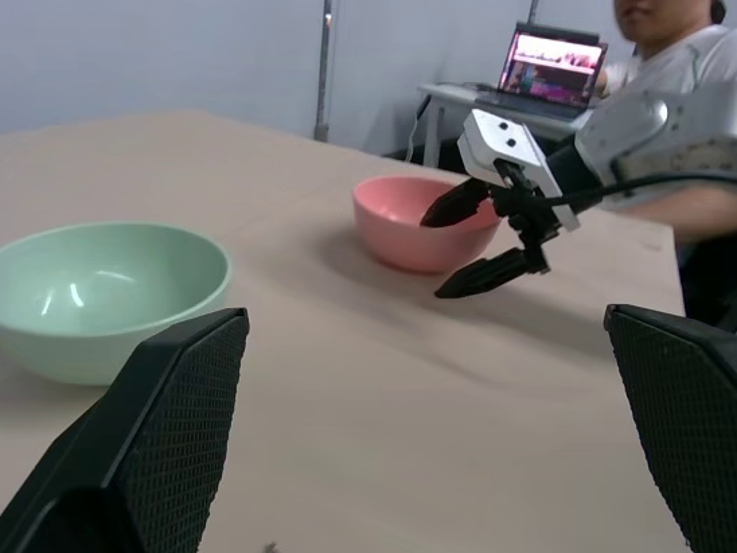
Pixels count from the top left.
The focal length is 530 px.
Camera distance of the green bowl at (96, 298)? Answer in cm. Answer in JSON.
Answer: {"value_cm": 35.3}
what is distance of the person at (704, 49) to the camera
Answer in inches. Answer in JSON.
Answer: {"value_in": 33.4}
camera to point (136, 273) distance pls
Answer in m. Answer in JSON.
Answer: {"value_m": 0.367}
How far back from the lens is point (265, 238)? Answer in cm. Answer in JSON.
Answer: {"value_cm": 49.2}
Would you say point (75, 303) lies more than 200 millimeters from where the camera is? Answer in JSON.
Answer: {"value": true}
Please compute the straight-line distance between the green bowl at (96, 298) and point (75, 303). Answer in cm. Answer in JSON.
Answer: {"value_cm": 1.3}
